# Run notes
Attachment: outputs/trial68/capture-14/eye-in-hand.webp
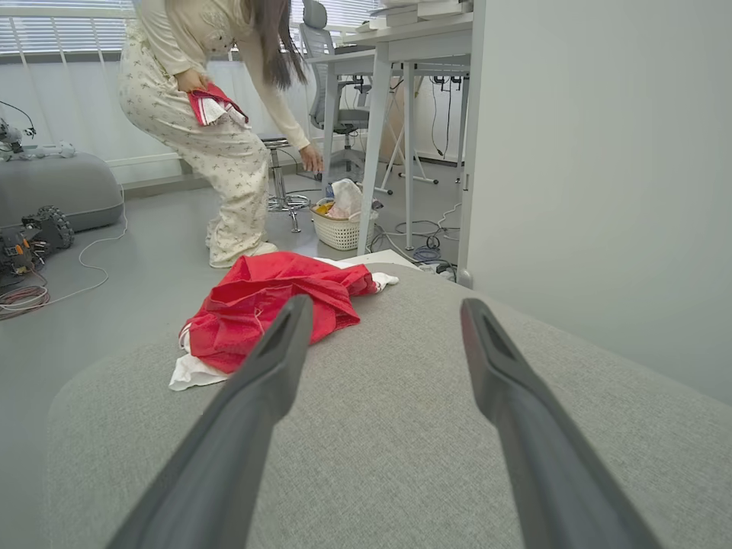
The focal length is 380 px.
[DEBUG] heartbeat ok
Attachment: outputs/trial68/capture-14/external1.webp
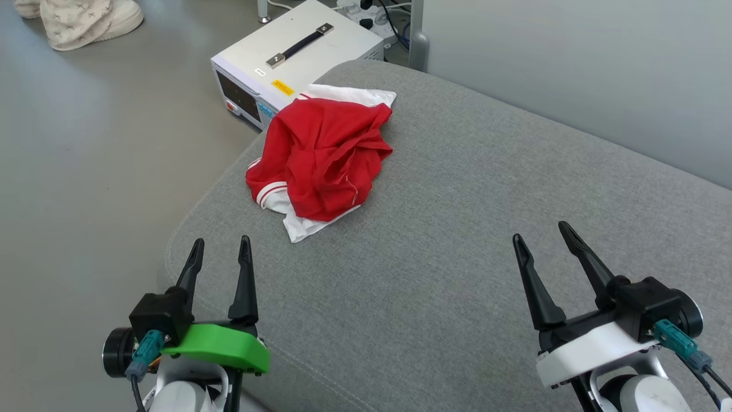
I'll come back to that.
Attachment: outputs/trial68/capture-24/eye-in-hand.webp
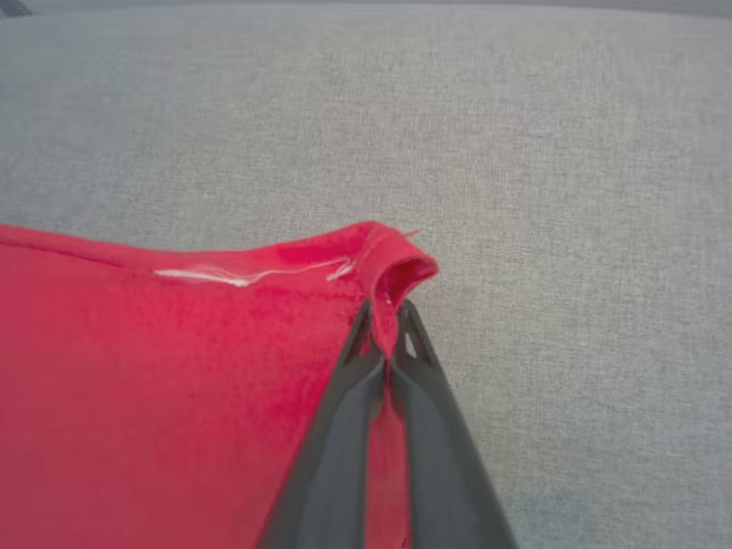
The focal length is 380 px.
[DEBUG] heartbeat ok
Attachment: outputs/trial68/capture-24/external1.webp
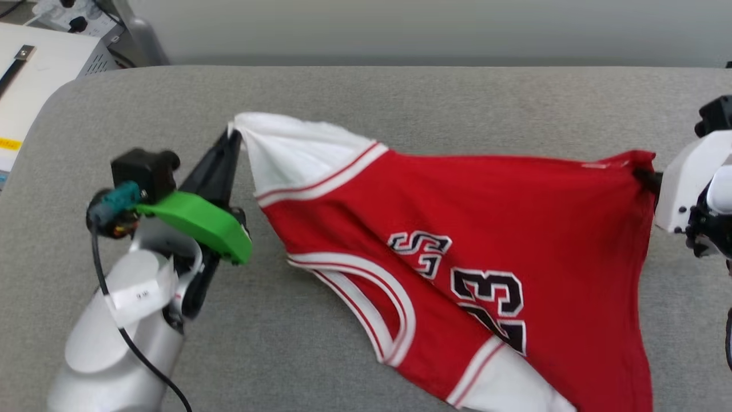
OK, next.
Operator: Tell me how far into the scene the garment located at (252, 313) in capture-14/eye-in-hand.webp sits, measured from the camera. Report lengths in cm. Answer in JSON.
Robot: {"result_cm": 35.7}
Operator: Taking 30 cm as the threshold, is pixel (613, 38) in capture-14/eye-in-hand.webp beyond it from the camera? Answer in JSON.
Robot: {"result": true}
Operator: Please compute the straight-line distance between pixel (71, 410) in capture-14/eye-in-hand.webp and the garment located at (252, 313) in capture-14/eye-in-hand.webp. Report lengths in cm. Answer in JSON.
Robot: {"result_cm": 22.1}
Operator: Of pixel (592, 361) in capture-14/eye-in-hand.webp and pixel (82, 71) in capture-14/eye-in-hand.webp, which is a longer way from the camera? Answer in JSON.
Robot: {"result": "pixel (82, 71) in capture-14/eye-in-hand.webp"}
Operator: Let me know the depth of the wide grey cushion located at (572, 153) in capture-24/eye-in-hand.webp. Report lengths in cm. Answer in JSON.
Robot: {"result_cm": 20.8}
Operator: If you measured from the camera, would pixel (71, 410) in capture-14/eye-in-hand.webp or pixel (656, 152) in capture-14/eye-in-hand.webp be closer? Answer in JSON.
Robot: {"result": "pixel (71, 410) in capture-14/eye-in-hand.webp"}
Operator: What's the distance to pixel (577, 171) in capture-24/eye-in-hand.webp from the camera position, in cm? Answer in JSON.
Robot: {"result_cm": 20.4}
